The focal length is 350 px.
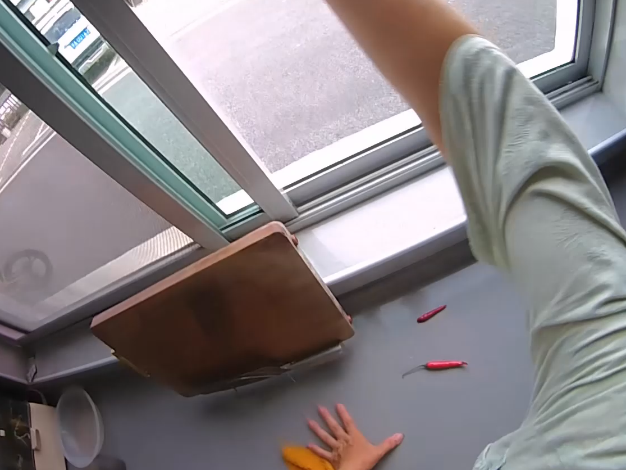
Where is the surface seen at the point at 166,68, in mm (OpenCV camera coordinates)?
(-169, -194, 347)

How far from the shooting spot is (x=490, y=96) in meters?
0.161

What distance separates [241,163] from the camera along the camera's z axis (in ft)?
1.657

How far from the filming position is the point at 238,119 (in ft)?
8.122

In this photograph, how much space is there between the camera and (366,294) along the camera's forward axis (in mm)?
717

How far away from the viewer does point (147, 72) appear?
347 mm

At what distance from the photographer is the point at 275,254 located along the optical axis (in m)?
0.462

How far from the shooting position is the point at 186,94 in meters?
0.386

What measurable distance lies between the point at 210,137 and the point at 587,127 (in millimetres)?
809

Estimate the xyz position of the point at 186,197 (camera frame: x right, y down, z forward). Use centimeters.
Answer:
(-20.7, -6.2, 54.5)

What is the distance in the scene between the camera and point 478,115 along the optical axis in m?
0.169

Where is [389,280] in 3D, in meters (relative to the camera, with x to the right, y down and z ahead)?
(0.152, 0.091, 0.681)

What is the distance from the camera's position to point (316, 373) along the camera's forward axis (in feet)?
2.105
